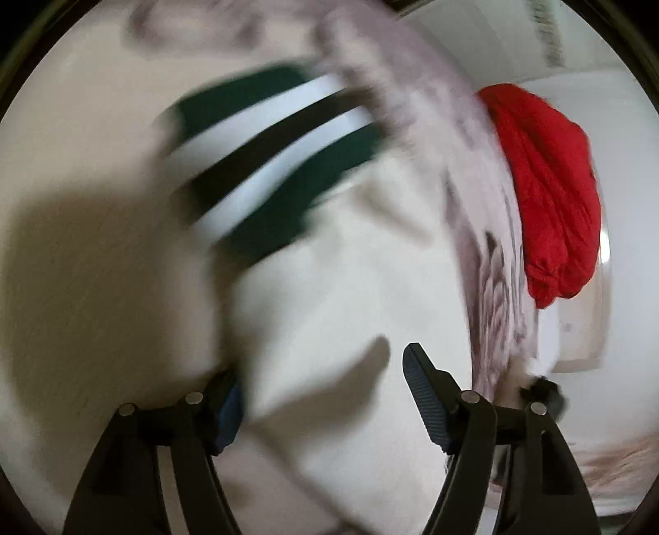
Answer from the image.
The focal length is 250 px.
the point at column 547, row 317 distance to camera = 96cm.
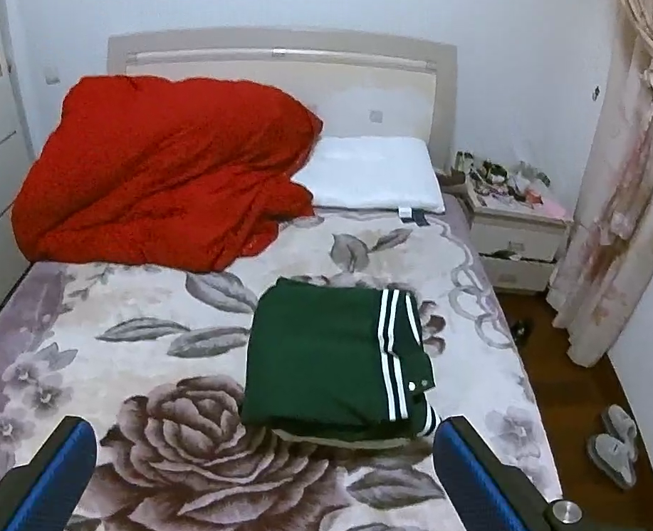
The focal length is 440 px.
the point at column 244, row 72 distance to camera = 156cm.
